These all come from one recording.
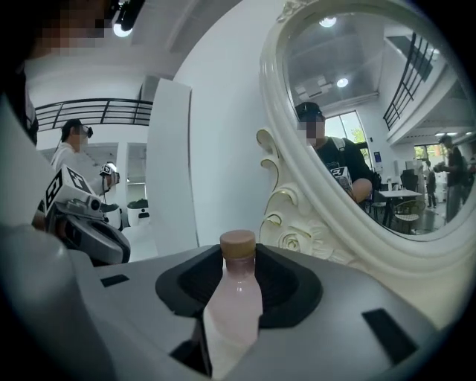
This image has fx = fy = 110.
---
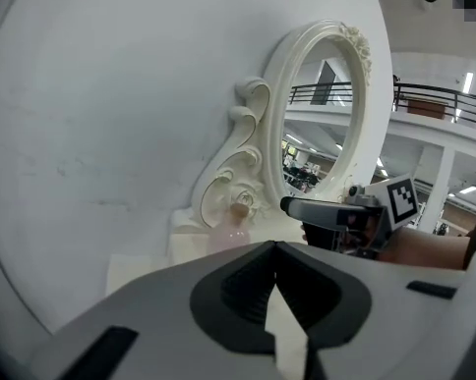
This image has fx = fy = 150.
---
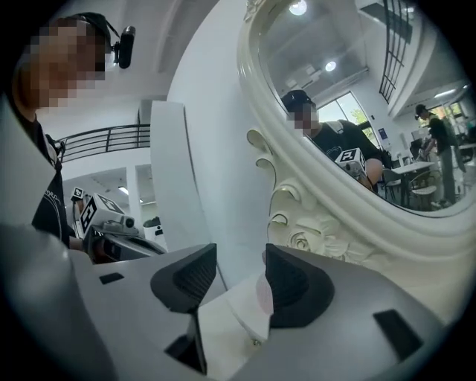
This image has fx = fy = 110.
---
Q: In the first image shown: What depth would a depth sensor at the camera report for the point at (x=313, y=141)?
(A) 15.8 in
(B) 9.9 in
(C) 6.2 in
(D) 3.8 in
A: (C)
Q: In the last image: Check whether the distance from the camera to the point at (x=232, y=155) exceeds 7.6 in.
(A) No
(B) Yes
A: (B)
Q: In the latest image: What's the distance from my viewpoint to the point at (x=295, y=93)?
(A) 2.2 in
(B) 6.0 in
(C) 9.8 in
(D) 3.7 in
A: (B)
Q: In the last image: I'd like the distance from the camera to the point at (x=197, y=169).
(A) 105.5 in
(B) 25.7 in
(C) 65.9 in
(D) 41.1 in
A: (B)
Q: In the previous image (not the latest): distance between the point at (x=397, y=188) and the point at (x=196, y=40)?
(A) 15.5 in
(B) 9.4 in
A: (A)
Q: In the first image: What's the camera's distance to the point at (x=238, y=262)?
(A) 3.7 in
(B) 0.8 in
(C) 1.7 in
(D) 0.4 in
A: (A)
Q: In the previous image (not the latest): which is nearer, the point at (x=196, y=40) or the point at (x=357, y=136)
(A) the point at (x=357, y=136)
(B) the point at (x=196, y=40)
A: (B)
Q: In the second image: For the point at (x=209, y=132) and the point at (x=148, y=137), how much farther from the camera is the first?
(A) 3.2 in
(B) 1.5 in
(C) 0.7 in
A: (B)
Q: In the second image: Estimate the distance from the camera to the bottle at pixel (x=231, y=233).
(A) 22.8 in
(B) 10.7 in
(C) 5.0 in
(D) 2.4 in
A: (B)
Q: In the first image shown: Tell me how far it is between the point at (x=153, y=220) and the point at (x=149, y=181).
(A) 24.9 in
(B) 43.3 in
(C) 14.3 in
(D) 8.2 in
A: (D)
